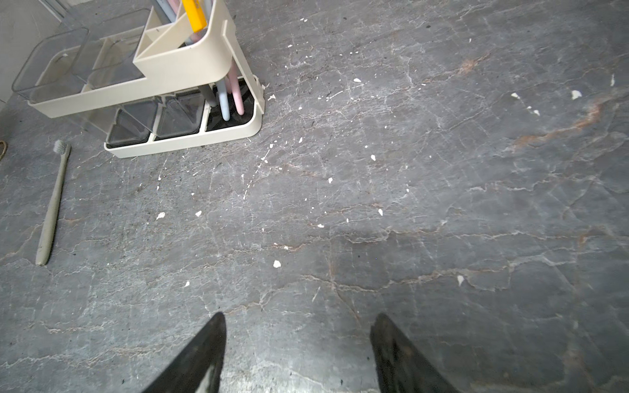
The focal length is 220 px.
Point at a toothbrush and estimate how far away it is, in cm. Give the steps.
Position in the image: (62, 148)
Edges: (42, 265), (63, 141)
Size in pixels = sqrt((63 - 42)^2 + (265 - 141)^2) = 126 px
Actual size ≈ 18.2 cm
Depth = focal length * actual size / size in pixels = 220 * 18.2 / 126 = 31.8 cm
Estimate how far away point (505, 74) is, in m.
0.23
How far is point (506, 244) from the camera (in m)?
0.18
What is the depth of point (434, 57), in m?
0.26
